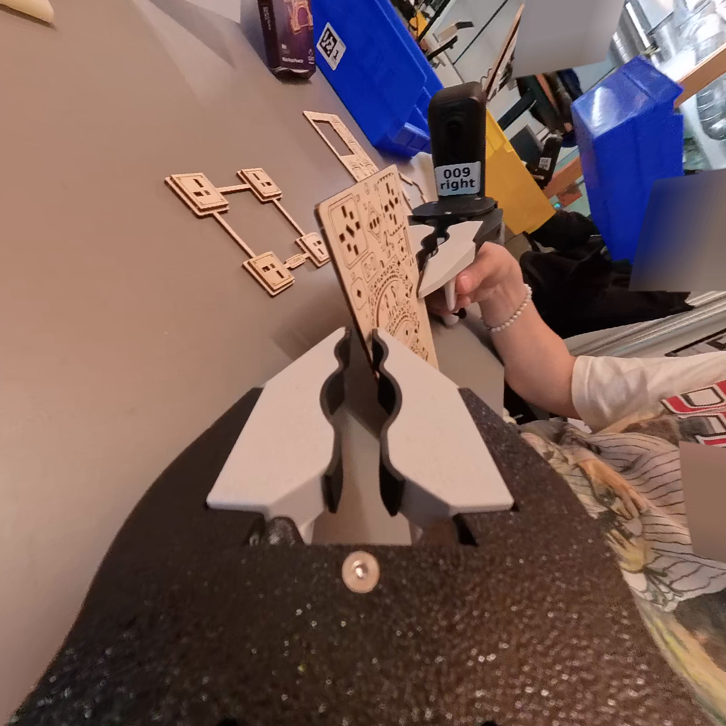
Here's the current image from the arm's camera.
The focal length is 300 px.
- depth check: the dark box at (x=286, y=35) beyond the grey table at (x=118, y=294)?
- Yes.
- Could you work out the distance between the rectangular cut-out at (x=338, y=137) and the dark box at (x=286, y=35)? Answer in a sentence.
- The actual distance between the rectangular cut-out at (x=338, y=137) and the dark box at (x=286, y=35) is close to 99 mm.
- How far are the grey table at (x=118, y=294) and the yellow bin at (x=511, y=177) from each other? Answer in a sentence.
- The actual distance between the grey table at (x=118, y=294) and the yellow bin at (x=511, y=177) is close to 731 mm.
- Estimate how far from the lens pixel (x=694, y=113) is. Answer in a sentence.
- The scene depth at pixel (x=694, y=113) is 3474 mm.
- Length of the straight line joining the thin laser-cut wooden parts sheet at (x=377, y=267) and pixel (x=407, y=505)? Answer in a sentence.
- The vector from the thin laser-cut wooden parts sheet at (x=377, y=267) to pixel (x=407, y=505) has a length of 116 mm.
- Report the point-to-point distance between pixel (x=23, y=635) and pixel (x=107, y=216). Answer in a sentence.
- Going straight from pixel (x=23, y=635) to pixel (x=107, y=216) covers 154 mm.
